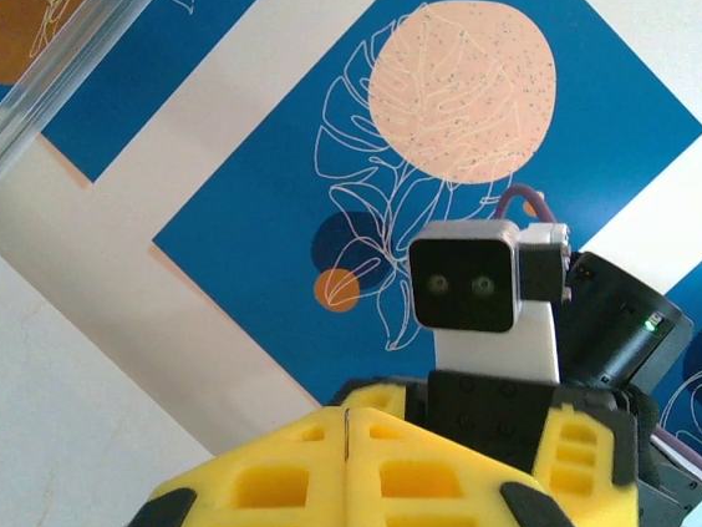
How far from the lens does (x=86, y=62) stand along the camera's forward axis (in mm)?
623

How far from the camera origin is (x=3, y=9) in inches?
19.73

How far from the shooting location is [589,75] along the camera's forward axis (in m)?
0.618

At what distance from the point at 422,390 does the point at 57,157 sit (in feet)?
2.119

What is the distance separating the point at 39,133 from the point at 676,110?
83.9cm

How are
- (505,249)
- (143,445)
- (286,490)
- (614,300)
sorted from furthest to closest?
1. (143,445)
2. (614,300)
3. (505,249)
4. (286,490)

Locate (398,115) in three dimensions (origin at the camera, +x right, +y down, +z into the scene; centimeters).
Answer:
(6.2, -19.2, 63.2)

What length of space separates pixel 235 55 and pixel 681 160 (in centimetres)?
59.2

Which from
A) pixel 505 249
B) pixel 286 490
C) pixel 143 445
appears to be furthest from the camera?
pixel 143 445

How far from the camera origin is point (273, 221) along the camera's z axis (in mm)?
656

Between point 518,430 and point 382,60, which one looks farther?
point 382,60

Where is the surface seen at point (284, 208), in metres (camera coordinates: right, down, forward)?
(-0.089, -0.074, 0.653)

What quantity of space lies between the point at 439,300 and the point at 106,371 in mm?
537

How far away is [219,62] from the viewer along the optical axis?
627mm

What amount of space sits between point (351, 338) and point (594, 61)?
1.562 feet

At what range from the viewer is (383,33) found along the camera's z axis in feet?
2.026

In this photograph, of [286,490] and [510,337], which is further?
[510,337]

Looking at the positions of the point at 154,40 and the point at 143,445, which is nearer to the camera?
the point at 143,445

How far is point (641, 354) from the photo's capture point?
9.82 inches

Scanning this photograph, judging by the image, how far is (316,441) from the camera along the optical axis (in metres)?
0.078

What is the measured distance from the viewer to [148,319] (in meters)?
0.679

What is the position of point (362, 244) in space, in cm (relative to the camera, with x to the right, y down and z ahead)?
(1.6, -2.5, 65.7)

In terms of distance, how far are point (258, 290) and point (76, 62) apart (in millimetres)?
379
